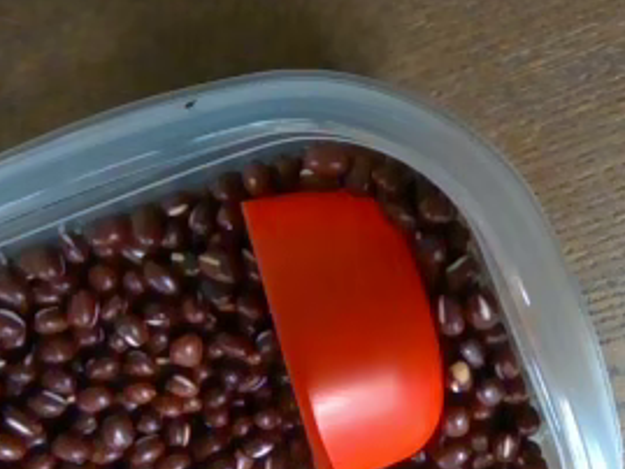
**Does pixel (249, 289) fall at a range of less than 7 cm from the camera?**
no

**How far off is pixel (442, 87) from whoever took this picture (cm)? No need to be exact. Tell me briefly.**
Measured from the camera, pixel (442, 87) is 18 cm away.

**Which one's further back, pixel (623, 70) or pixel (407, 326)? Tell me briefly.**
In this photo, of pixel (623, 70) and pixel (407, 326), the more distant one is pixel (623, 70).

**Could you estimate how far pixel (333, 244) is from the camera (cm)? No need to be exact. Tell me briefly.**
The depth of pixel (333, 244) is 14 cm.

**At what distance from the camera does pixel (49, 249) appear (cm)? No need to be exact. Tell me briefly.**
From the lens, pixel (49, 249) is about 16 cm away.

